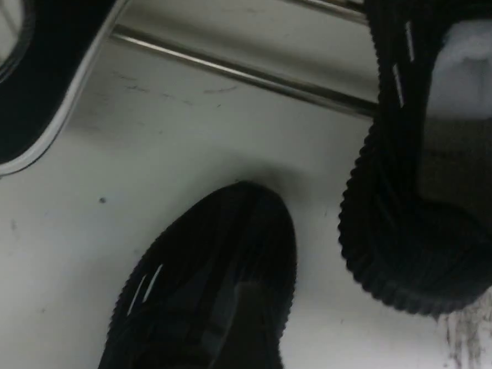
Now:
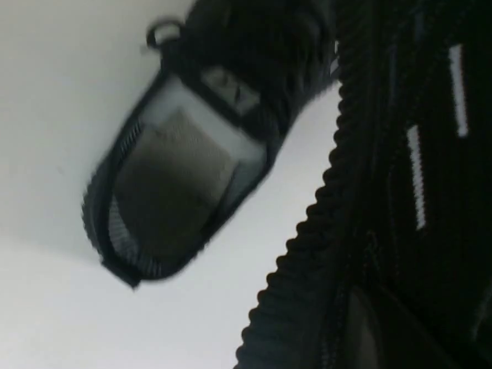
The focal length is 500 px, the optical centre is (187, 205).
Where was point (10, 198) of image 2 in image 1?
out of view
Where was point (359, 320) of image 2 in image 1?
on the gripper
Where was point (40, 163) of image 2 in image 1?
out of view
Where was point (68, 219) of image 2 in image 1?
out of view
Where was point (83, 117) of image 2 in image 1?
out of view
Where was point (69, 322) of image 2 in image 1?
out of view
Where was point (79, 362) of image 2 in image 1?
out of view
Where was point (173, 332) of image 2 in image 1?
out of view
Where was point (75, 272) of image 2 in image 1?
out of view
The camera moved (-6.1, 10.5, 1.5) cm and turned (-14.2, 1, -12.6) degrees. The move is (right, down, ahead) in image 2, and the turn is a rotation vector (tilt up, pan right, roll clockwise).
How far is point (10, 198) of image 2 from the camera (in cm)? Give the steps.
In image 1: out of view, so can't triangulate
Estimated depth ≈ 32.7 cm
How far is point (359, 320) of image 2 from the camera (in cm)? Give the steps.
In image 1: it moves with the camera, so can't triangulate
Estimated depth ≈ 9.7 cm
